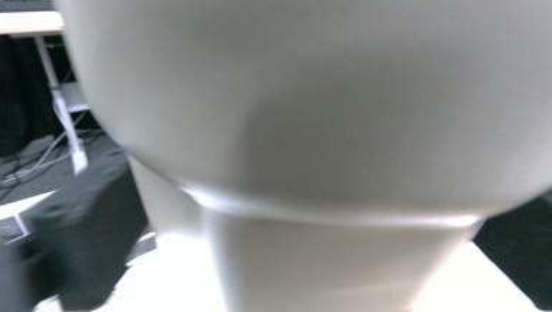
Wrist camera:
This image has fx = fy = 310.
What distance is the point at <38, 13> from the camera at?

124 cm

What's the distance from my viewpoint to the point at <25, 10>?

123 cm

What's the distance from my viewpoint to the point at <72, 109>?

163 cm

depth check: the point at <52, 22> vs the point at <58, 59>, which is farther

the point at <58, 59>

